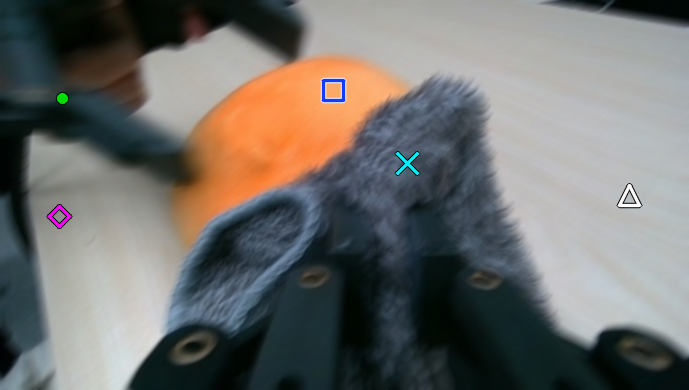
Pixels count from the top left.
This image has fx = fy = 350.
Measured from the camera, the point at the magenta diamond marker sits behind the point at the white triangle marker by 3.9 cm.
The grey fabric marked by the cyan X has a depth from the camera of 9.1 cm.
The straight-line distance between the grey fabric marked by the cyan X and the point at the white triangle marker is 20.3 cm.
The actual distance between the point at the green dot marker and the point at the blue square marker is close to 8.2 cm.
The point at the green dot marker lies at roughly 10.4 cm from the camera.
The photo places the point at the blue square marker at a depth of 12.1 cm.
